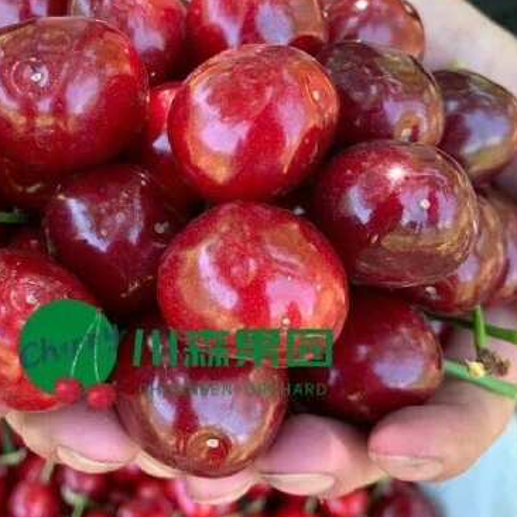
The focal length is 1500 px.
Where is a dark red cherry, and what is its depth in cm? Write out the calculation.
Pixel: (252, 273)
Edge pixels: (160, 269), (346, 280)
Span in pixels = √((346 − 160)² + (280 − 269)²) = 186 px
Actual span ≈ 3.2 cm
Distance from the camera = focal length × actual span ÷ span in pixels = 1500 × 3.2 ÷ 186 = 25.8 cm
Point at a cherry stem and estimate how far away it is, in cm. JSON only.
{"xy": [516, 336], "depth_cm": 28.6}
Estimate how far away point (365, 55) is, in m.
0.28
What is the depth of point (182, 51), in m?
0.31
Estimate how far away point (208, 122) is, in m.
0.26
